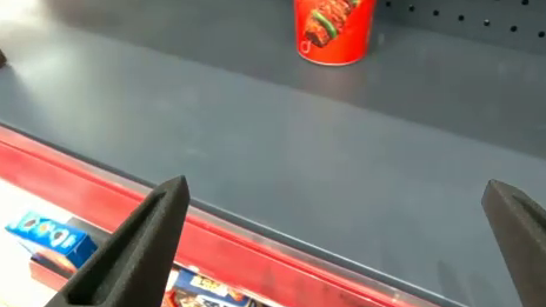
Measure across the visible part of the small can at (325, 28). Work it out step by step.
Actual size: about 6.4 cm
Edge pixels: (295, 28), (370, 28)
Size in the image = 370 - 295 = 75 px
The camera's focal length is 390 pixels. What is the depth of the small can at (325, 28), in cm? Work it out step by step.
Distance = focal length * actual size / size in the image = 390 * 6.4 / 75 = 33.3 cm
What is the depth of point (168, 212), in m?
0.10
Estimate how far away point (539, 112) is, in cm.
31.0
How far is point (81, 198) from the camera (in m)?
0.26
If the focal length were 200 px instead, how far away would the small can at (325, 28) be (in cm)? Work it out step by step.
Distance = focal length * actual size / size in the image = 200 * 6.4 / 75 = 17.1 cm
